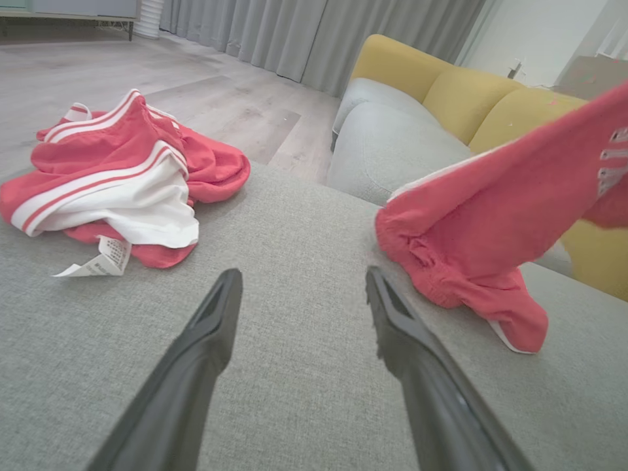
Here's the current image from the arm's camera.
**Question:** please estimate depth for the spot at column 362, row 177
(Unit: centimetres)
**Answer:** 74.1 cm

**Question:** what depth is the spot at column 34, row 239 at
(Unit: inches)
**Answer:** 8.7 in

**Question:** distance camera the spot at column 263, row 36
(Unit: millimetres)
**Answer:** 3436 mm

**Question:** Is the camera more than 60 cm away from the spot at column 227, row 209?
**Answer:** no

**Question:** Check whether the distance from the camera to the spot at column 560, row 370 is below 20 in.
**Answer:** yes

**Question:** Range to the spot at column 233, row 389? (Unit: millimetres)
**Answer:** 183 mm

